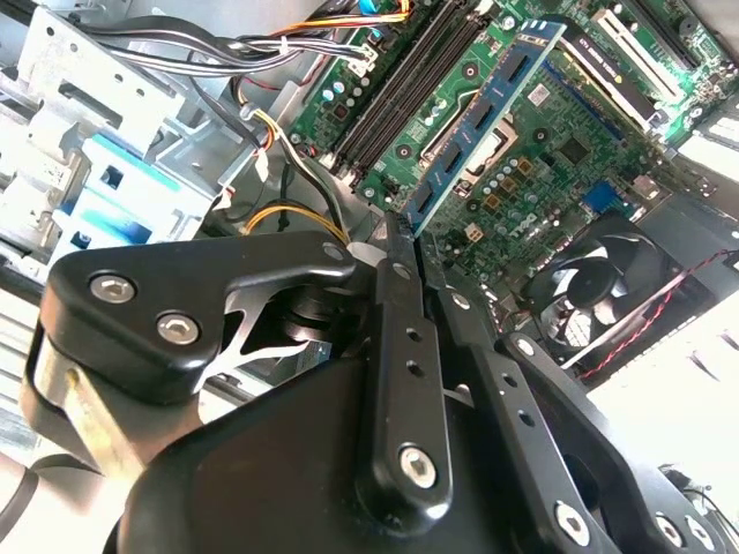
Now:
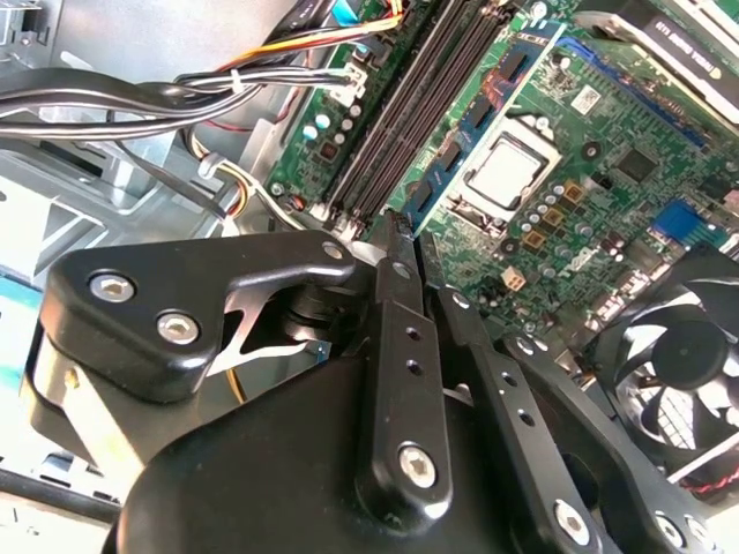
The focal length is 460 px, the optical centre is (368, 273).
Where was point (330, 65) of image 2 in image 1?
[351, 43]
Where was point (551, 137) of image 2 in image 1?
[511, 121]
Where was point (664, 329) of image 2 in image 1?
[577, 270]
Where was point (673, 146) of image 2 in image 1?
[601, 138]
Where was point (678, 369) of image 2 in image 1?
[582, 294]
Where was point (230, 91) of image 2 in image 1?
[277, 52]
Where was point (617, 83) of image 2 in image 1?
[561, 84]
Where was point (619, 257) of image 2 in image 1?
[556, 223]
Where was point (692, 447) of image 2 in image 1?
[583, 343]
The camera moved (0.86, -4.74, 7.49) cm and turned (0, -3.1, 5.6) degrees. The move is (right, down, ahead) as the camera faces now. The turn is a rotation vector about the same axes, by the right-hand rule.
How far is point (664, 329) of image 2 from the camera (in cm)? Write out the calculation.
Same point in image 1: (577, 270)
Lens distortion: small
With the camera's turn undone = (577, 270) rotated by (0, 3.1, -5.6) degrees = (606, 248)
Disparity in y = 248 − 329 = -81 px
Pixels from centre = 248 − 273 = -25 px
Depth = (focal length × move down − pixels from centre × move ahead) ÷ disparity = (460 × (-4.74) − (-25) × 7.49) ÷ (-81) = (-2180.4 − (-187.25)) ÷ (-81) = -1993.15 ÷ (-81) = 24.6 cm
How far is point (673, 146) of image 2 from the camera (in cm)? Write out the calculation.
Same point in image 1: (601, 138)
Lens distortion: small
With the camera's turn undone = (601, 138) rotated by (0, 3.1, -5.6) degrees = (618, 110)
Disparity in x = 618 − 673 = -55 px
Pixels from centre = 618 − 368 = 250 px
Depth = (focal length × move right − pixels from centre × move ahead) ÷ disparity = (460 × 0.86 − 250 × 7.49) ÷ (-55) = (395.6 − 1872.5) ÷ (-55) = -1476.9 ÷ (-55) = 26.9 cm
